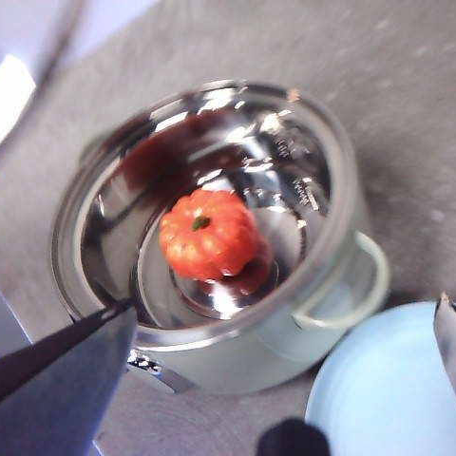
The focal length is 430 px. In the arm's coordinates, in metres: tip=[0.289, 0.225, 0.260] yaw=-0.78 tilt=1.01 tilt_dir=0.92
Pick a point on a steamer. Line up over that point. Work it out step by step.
Steamer: at (260, 356)
Spot straight below the gripper: (345, 444)
Gap right in the picture ≈ -0.046 m
Gap up in the picture ≈ 0.040 m
Picture right, in the arm's axes = (cos(yaw), sin(yaw)) = (cos(-0.78), sin(-0.78)) = (0.711, -0.703)
Picture up, in the arm's axes = (-sin(yaw), cos(yaw)) = (0.703, 0.711)
Move = gap right × picture right + gap up × picture up = -0.046 × (0.711, -0.703) + 0.040 × (0.703, 0.711) = (-0.005, 0.061) m
Goal = tip + move = (0.289, 0.225) + (-0.005, 0.061) = (0.284, 0.286) m
Distance to move = √((-0.005)² + 0.061²) = 0.061 m
Lined up already (within 0.02 m)? 0.061 ≥ 0.02, so no
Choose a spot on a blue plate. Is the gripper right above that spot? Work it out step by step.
Blue plate: at (393, 389)
Spot straight below the gripper: (345, 444)
Gap right in the picture ≈ 0.041 m
Gap up in the picture ≈ 0.037 m
Picture right, in the arm's axes = (cos(yaw), sin(yaw)) = (cos(-0.78), sin(-0.78)) = (0.711, -0.703)
Picture up, in the arm's axes = (-sin(yaw), cos(yaw)) = (0.703, 0.711)
Move = gap right × picture right + gap up × picture up = 0.041 × (0.711, -0.703) + 0.037 × (0.703, 0.711) = (0.055, -0.003) m
Goal = tip + move = (0.289, 0.225) + (0.055, -0.003) = (0.344, 0.222) m
Distance to move = √(0.055² + (-0.003)²) = 0.055 m
Lined up (within 0.02 m)? 0.055 ≥ 0.02, so no
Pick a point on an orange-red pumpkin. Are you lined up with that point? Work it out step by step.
Orange-red pumpkin: at (208, 233)
Spot straight below the gripper: (345, 444)
Gap right in the picture ≈ -0.087 m
Gap up in the picture ≈ 0.131 m
Picture right, in the arm's axes = (cos(yaw), sin(yaw)) = (cos(-0.78), sin(-0.78)) = (0.711, -0.703)
Picture up, in the arm's axes = (-sin(yaw), cos(yaw)) = (0.703, 0.711)
Move = gap right × picture right + gap up × picture up = -0.087 × (0.711, -0.703) + 0.131 × (0.703, 0.711) = (0.030, 0.154) m
Goal = tip + move = (0.289, 0.225) + (0.030, 0.154) = (0.319, 0.379) m
Distance to move = √(0.030² + 0.154²) = 0.157 m
Lined up (within 0.02 m)? 0.157 ≥ 0.02, so no
